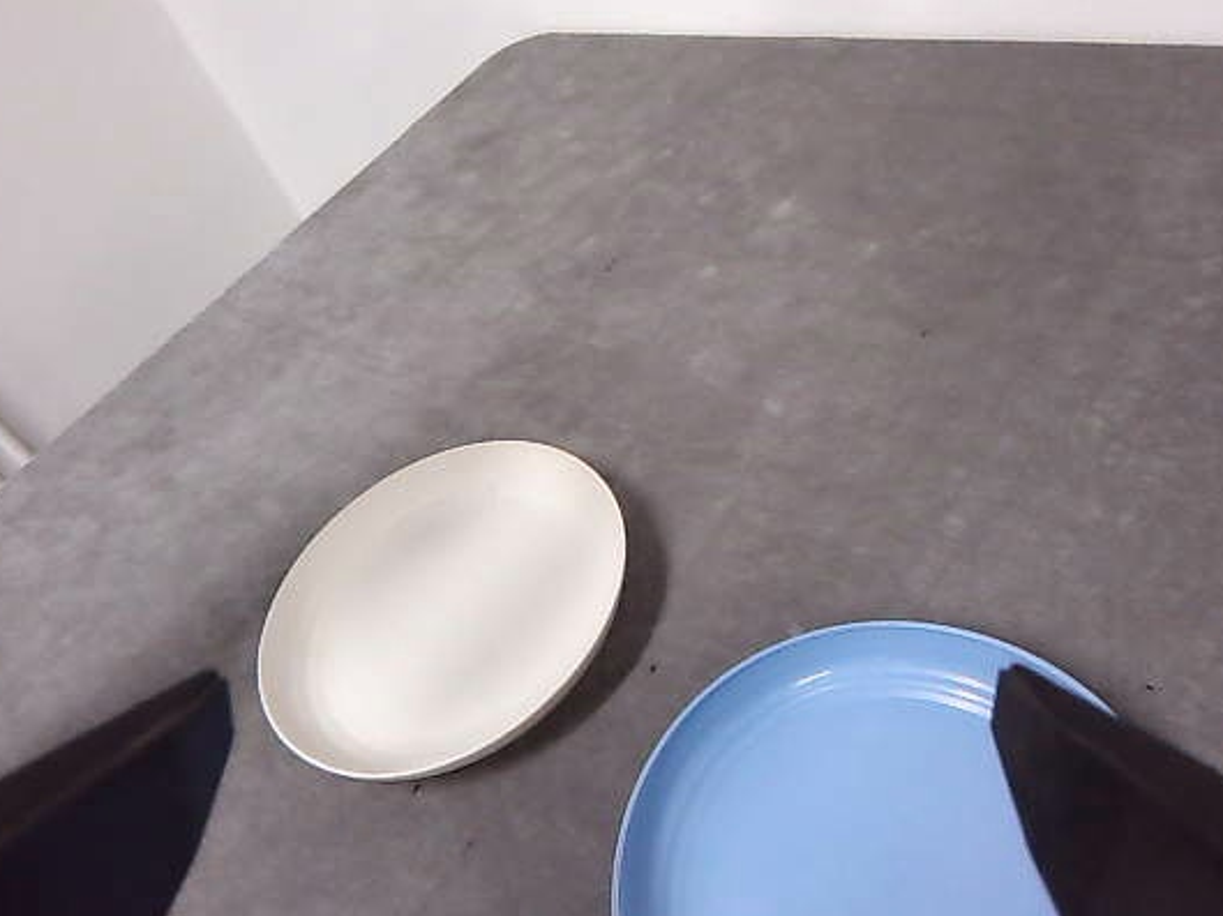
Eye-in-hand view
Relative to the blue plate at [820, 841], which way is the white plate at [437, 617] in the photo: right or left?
Left

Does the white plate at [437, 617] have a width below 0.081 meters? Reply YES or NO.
NO

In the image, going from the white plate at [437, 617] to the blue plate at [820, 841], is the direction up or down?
Down

